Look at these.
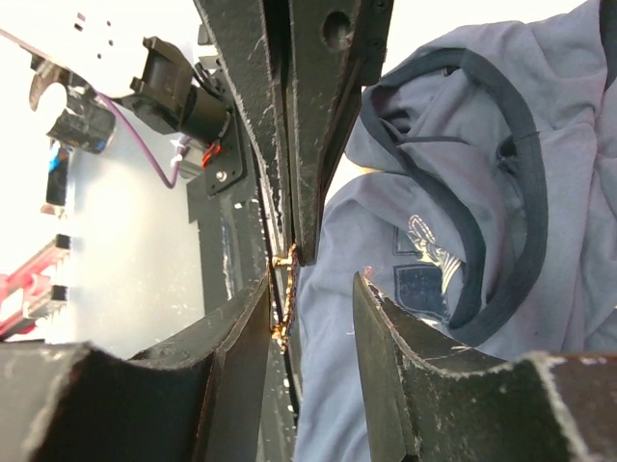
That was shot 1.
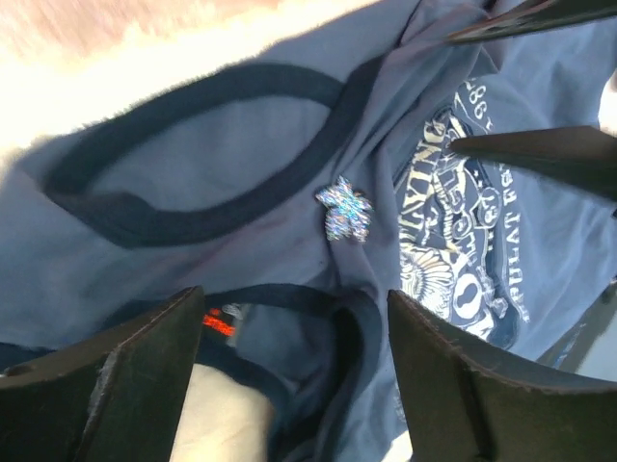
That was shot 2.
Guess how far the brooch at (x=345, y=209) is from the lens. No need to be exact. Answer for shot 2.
9 in.
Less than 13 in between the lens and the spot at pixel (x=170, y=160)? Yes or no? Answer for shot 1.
No.
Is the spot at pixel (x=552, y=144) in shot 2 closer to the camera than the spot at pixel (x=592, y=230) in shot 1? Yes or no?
Yes.
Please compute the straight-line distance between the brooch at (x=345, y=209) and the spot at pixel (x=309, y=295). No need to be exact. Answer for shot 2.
2 in.
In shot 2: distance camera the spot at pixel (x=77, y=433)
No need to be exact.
3 in.
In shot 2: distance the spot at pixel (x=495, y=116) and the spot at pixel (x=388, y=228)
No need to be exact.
7 in.
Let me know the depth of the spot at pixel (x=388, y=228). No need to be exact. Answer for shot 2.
9 in.
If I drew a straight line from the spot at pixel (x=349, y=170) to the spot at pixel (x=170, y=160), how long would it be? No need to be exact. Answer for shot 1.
13 in.
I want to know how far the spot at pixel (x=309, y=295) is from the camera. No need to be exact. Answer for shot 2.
8 in.
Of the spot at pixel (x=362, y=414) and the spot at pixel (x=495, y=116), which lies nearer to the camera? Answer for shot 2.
The spot at pixel (x=362, y=414).
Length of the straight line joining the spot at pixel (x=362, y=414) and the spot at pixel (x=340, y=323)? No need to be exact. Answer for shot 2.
2 in.
